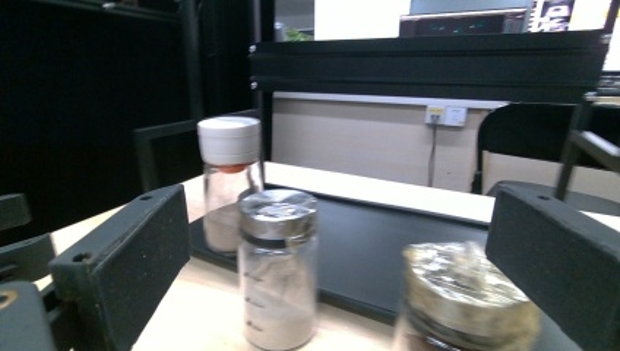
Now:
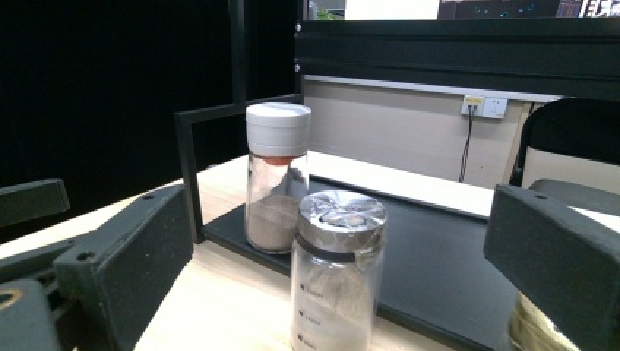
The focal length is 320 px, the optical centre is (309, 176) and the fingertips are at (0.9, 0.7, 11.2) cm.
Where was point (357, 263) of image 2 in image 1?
[289, 249]
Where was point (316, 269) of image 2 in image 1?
[264, 263]
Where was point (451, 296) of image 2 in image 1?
[396, 280]
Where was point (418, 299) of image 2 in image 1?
[364, 285]
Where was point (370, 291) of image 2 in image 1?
[308, 275]
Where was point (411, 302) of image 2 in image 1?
[357, 288]
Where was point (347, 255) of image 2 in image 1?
[280, 241]
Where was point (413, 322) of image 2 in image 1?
[355, 305]
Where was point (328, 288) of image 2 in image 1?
[275, 279]
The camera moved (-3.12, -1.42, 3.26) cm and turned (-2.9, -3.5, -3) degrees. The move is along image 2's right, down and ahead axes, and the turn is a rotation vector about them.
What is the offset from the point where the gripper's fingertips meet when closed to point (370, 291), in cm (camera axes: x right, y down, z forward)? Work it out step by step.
Same point in image 1: (308, 275)
Lens distortion: small
Without the rotation = (308, 275) rotated by (2.9, 3.5, 3) degrees = (323, 258)
Parallax in x = 323 - 370 = -47 px
Pixels from centre = 323 - 309 = 14 px
Depth = (focal length · move right - pixels from centre · move ahead) / parallax = (320 · (-3.12) - 14 · 3.26) / (-47) = (-998.4 - 45.64) / (-47) = -1044.04 / (-47) = 22.2 cm
Right of the camera = (x - centre x) · depth / focal length = (370 - 309) · 22.2 / 320 = 4.2 cm
Down from the camera = (y - centre y) · depth / focal length = (291 - 176) · 22.2 / 320 = 8.0 cm
From the fingertips = (right, down, depth) - fingertips = (4.2, 8.0, 22.2) - (0.9, 0.7, 11.2) = (3.3, 7.3, 11.0) cm
Would closing now pinch that exact spot? no
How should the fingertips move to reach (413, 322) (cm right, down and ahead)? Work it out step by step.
Same point in image 1: (355, 305)
Lens distortion: small
Without the rotation = (355, 305) rotated by (2.9, 3.5, 3) degrees = (368, 290)
Parallax in x = 368 - 413 = -45 px
Pixels from centre = 368 - 309 = 59 px
Depth = (focal length · move right - pixels from centre · move ahead) / parallax = (320 · (-3.12) - 59 · 3.26) / (-45) = (-998.4 - 192.34) / (-45) = -1190.74 / (-45) = 26.5 cm
Right of the camera ≈ 8.6 cm
Down from the camera ≈ 12.2 cm
From the fingertips = (right, down, depth) - fingertips = (8.6, 12.2, 26.5) - (0.9, 0.7, 11.2) = (7.7, 11.5, 15.3) cm
Would closing now pinch that exact spot? no
